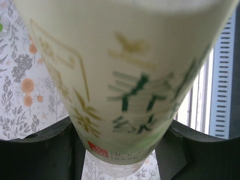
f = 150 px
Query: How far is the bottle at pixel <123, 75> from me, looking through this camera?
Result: Somewhere near 4.8 centimetres.
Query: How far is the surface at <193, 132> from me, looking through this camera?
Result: Somewhere near 8.2 centimetres.
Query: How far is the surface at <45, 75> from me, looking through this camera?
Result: Somewhere near 39.9 centimetres.
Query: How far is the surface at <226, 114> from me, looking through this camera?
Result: Somewhere near 32.6 centimetres.
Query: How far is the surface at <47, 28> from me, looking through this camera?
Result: Somewhere near 4.3 centimetres.
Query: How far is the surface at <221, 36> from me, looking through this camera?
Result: Somewhere near 33.2 centimetres.
